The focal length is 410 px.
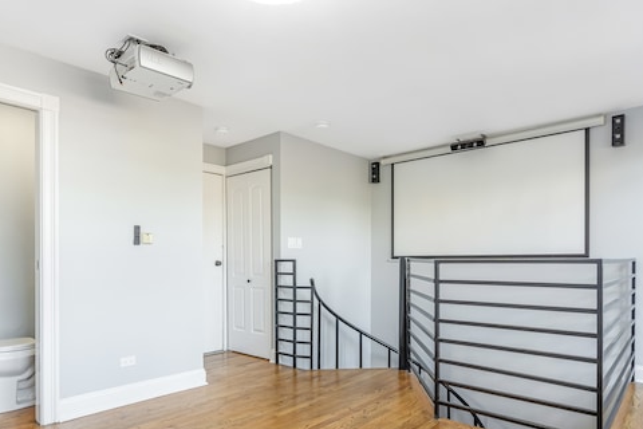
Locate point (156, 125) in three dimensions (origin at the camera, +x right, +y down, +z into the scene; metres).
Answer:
(-1.32, -0.70, 3.32)

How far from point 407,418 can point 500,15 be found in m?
2.53

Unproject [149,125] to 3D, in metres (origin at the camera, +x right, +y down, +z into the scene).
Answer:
(-1.36, -0.69, 3.28)

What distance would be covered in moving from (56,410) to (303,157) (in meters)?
3.22

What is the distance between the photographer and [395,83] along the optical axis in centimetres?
325

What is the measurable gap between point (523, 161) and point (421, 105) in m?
1.43

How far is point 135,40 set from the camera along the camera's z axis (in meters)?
2.53

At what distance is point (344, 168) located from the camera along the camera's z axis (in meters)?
5.23

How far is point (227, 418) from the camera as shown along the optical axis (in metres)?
2.69

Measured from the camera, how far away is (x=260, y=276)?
14.8 feet

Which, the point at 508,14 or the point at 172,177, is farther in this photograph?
the point at 172,177

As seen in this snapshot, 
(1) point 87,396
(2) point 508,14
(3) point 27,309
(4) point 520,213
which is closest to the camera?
(2) point 508,14

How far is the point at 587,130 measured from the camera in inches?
155

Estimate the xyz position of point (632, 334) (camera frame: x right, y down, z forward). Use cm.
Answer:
(274, 106, 354)

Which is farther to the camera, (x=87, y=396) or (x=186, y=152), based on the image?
(x=186, y=152)

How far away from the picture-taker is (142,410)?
283 cm

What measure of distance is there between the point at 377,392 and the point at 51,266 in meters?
2.54

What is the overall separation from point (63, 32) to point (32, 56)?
1.36 ft

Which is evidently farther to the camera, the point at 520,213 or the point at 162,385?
the point at 520,213

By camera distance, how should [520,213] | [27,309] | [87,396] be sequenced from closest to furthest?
[87,396] → [27,309] → [520,213]

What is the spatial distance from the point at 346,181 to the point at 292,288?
1.70 metres

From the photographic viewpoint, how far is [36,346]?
2659 mm

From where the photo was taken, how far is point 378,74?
10.1 feet
